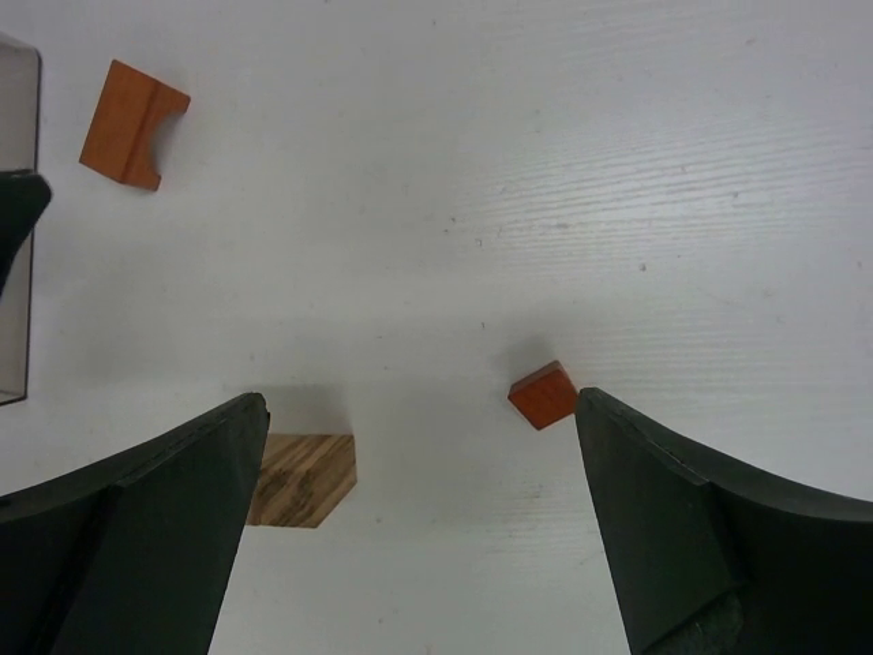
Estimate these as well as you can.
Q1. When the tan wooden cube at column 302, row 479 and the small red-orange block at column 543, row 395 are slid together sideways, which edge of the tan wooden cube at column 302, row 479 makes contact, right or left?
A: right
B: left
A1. A

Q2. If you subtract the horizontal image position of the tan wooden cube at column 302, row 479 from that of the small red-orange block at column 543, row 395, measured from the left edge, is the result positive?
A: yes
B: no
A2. A

